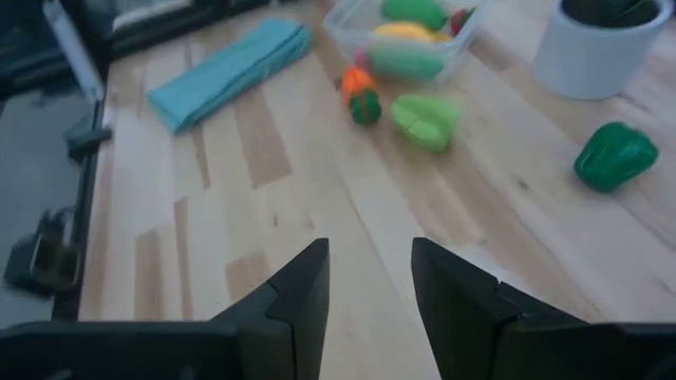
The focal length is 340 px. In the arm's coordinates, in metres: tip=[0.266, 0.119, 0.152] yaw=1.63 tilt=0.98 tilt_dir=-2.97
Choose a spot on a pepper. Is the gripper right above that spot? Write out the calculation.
Pepper: at (618, 154)
Where the gripper would land: (394, 353)
Offset right in the image ≈ 0.190 m
Offset up in the image ≈ 0.133 m
Image right, in the arm's axes = (cos(yaw), sin(yaw)) = (cos(1.63), sin(1.63)) = (-0.059, 0.998)
Image up, in the arm's axes = (-sin(yaw), cos(yaw)) = (-0.998, -0.059)
Move = offset right * image right + offset up * image up = 0.190 * (-0.059, 0.998) + 0.133 * (-0.998, -0.059) = (-0.144, 0.182) m
Goal = tip + move = (0.266, 0.119) + (-0.144, 0.182) = (0.122, 0.301) m
Length of the move = sqrt((-0.144)^2 + 0.182^2) = 0.232 m
Lined up (within 0.02 m)? 0.232 >= 0.02, so no
